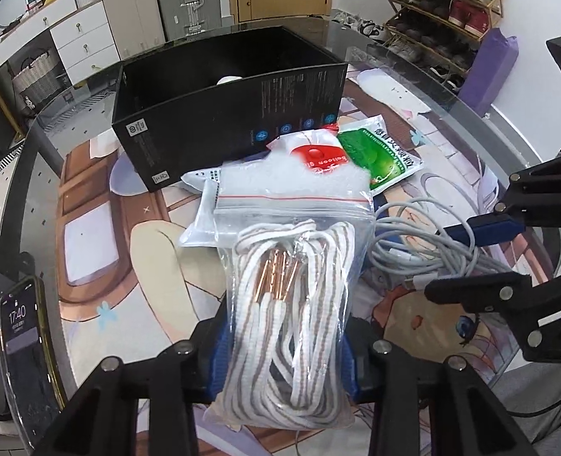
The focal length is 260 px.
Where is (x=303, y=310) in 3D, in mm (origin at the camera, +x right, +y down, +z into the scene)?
(9, 33, 98)

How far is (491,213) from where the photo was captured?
0.370ft

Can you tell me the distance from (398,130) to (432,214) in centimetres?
10.5

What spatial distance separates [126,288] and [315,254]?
0.438 ft

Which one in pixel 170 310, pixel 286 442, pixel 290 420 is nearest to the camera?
pixel 290 420

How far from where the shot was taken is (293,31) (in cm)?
20.4

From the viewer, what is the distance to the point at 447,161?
0.220 m

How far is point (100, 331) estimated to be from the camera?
0.135 meters

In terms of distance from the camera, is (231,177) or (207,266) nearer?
(231,177)

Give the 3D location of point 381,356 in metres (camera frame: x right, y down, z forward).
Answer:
(0.032, 0.041, 0.070)

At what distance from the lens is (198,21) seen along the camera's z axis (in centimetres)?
108.2

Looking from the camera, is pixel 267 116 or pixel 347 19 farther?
pixel 347 19

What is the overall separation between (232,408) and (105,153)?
26.1 centimetres

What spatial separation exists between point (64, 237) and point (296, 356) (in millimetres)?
217

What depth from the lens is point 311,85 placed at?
0.171 m

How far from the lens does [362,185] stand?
5.37 inches

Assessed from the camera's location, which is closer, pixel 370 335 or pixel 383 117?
pixel 370 335

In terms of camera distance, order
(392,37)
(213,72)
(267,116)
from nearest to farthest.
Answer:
(267,116)
(213,72)
(392,37)

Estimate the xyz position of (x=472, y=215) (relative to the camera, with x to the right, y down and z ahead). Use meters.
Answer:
(0.176, -0.013, 0.188)

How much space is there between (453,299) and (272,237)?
10.0cm

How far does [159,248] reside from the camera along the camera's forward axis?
0.550ft

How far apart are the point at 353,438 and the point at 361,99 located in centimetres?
31.7

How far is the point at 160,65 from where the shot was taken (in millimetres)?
196
